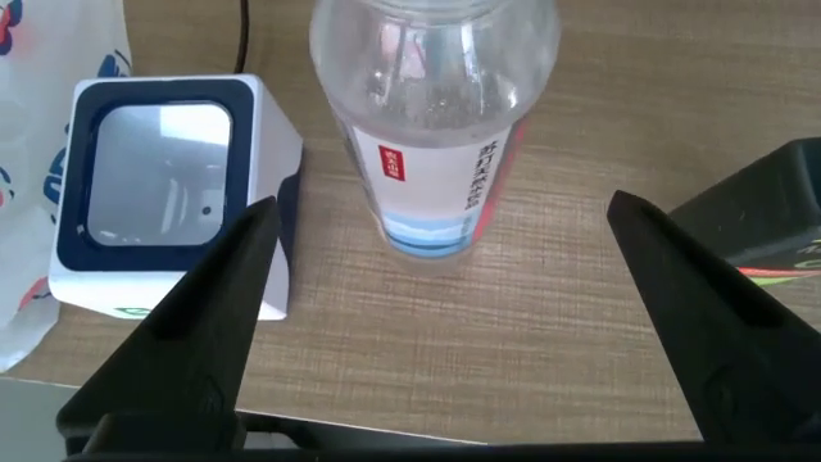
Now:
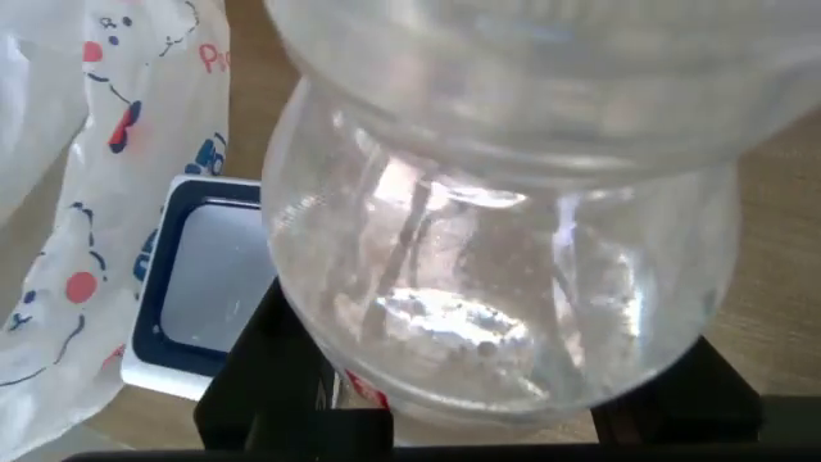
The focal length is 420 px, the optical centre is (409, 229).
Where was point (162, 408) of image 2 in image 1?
[99, 343]
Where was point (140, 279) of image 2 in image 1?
[54, 201]
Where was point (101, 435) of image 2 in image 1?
[33, 381]
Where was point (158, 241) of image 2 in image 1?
[68, 161]
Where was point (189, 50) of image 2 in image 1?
out of view
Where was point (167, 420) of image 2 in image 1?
[107, 353]
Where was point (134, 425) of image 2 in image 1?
[69, 365]
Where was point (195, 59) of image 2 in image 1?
out of view
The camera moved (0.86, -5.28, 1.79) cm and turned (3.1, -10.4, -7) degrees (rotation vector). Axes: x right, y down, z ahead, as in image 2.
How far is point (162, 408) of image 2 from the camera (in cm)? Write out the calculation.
In image 1: (99, 343)
Lens distortion: small
With the camera's turn undone = (99, 343) rotated by (-3.1, 10.4, 7) degrees = (189, 323)
Parallax in y = 323 - 408 = -85 px
Pixels from centre = 323 - 229 = 94 px
Depth = (focal length × move down - pixels from centre × move ahead) / parallax = (420 × (-5.28) - 94 × 1.79) / (-85) = (-2217.6 - 168.26) / (-85) = -2385.86 / (-85) = 28.1 cm
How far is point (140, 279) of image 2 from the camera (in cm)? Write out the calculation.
In image 1: (54, 201)
Lens distortion: small
With the camera's turn undone = (54, 201) rotated by (-3.1, 10.4, 7) degrees = (173, 192)
Parallax in y = 192 - 279 = -87 px
Pixels from centre = 192 - 229 = -37 px
Depth = (focal length × move down - pixels from centre × move ahead) / parallax = (420 × (-5.28) - (-37) × 1.79) / (-87) = (-2217.6 - (-66.23)) / (-87) = -2151.37 / (-87) = 24.7 cm
